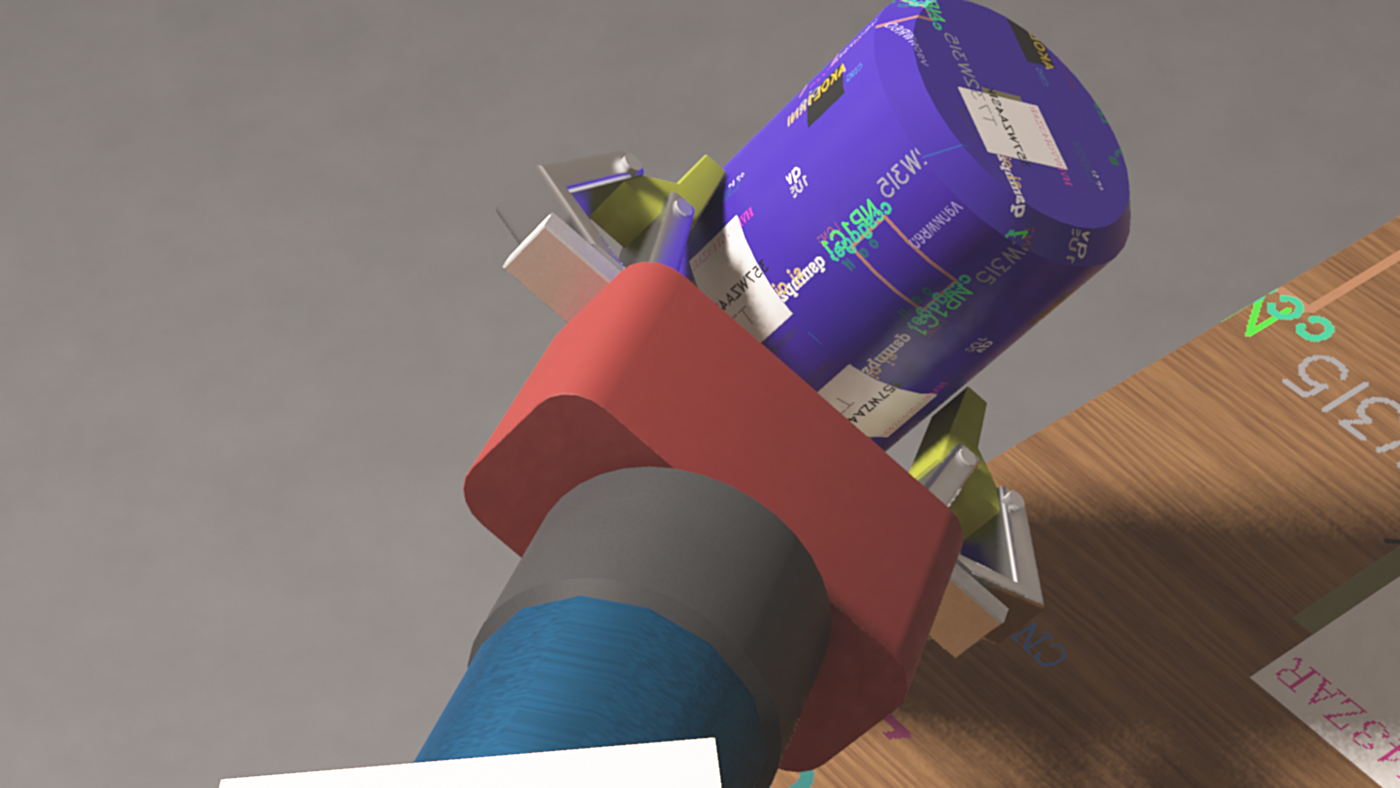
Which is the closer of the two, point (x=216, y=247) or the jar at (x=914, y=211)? Should be the jar at (x=914, y=211).
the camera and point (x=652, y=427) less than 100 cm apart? Yes
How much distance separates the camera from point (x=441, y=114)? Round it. 188 cm from the camera.
